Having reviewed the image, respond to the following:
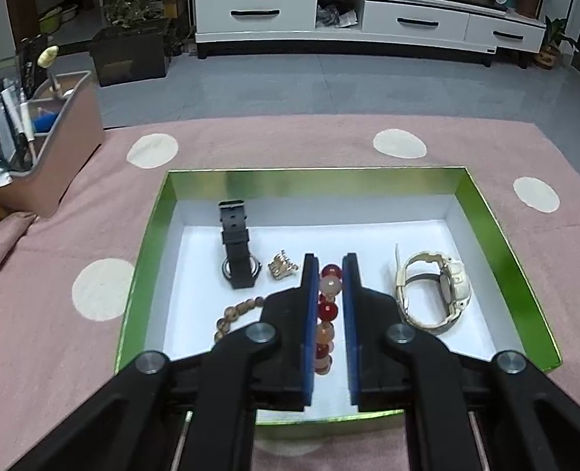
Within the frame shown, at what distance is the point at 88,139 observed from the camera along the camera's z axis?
41.5 cm

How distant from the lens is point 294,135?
456 mm

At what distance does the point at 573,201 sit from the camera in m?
0.372

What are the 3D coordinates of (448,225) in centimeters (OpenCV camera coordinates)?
(16.4, -0.7, 34.8)

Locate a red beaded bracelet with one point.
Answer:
(326, 316)

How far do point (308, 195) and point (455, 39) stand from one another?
1833 millimetres

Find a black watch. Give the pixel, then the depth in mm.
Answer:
[237, 245], 276 mm

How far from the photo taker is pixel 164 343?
0.270 meters

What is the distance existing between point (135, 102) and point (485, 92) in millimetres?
1678

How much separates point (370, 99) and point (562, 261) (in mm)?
1245

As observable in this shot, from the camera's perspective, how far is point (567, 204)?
1.216ft

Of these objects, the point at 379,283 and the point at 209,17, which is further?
the point at 209,17

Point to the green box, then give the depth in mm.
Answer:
[141, 262], 239 mm

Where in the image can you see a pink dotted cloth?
[55,269]

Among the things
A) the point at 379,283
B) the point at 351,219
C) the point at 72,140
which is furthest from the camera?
the point at 72,140

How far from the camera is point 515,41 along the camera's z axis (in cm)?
157.0

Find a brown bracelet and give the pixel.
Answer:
(234, 316)

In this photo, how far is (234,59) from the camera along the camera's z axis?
5.368 ft

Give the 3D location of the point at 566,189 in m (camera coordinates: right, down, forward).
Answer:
(0.383, -0.048, 0.388)

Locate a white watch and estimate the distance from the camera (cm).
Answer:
(436, 286), 30.4 cm

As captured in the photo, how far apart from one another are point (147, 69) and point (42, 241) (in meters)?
1.446

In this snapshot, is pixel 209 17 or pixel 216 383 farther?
pixel 209 17

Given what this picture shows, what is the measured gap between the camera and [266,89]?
1431 millimetres
